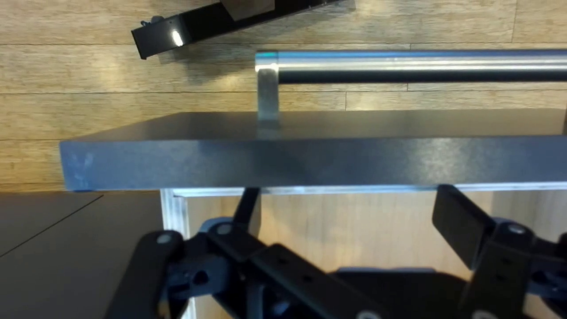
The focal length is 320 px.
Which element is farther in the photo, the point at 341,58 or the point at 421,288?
the point at 341,58

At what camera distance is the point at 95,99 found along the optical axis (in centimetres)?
102.8

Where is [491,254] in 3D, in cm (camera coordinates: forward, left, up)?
(9.4, -5.9, -2.7)

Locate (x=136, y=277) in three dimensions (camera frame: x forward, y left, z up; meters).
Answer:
(0.089, 0.041, -0.032)

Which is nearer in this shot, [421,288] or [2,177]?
[421,288]

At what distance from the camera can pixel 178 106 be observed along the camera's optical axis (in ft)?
3.413

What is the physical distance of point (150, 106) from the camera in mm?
1038

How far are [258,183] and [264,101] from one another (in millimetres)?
46

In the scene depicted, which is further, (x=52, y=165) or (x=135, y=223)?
(x=52, y=165)

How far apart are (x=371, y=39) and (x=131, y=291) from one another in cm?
99.2

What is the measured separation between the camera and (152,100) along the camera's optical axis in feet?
3.389

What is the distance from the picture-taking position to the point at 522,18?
926mm

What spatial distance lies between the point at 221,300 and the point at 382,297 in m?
0.056

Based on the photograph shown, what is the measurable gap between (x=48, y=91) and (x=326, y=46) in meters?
0.874

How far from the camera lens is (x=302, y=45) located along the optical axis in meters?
0.963

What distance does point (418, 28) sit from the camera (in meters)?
0.931

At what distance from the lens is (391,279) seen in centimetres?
9.2

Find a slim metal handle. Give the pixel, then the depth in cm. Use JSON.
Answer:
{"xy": [398, 66], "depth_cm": 14.5}
